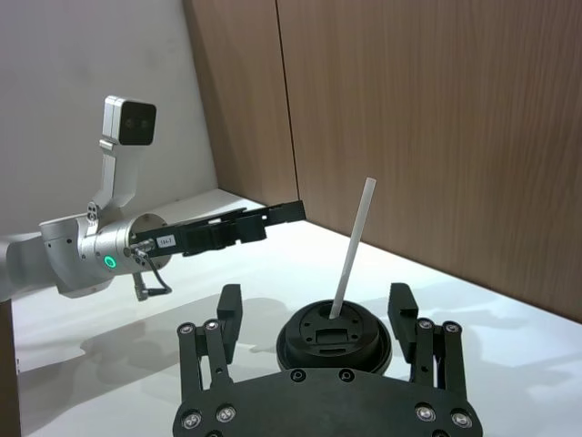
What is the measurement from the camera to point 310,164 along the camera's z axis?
665mm

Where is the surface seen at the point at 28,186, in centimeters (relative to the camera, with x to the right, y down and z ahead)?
(-56.1, -6.9, 75.2)

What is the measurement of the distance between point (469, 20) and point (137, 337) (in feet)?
1.787

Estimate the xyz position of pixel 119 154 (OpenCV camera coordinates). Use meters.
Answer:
(-0.165, -0.061, 0.340)

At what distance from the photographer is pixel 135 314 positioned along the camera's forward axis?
0.517 meters

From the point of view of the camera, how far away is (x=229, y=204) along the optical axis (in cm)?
89.1

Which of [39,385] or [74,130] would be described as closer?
[39,385]

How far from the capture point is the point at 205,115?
36.78 inches

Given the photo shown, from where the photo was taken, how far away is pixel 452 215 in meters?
0.471

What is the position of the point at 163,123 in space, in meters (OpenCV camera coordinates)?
(-0.320, -0.235, 0.881)

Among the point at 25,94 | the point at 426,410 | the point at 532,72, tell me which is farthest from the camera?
the point at 25,94

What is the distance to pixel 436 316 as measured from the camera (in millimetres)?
425

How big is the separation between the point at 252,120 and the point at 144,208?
377mm

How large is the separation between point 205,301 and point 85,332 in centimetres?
16.7

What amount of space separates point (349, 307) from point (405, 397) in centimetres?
18.2

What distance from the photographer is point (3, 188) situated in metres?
0.727

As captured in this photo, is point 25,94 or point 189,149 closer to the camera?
point 25,94

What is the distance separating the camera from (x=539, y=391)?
0.320 meters

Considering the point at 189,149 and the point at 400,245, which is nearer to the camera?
the point at 400,245

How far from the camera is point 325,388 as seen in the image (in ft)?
0.381

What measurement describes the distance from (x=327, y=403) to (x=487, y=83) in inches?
15.54

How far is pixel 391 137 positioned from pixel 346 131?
0.087 m

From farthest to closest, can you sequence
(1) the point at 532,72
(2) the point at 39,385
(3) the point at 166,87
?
(3) the point at 166,87, (2) the point at 39,385, (1) the point at 532,72
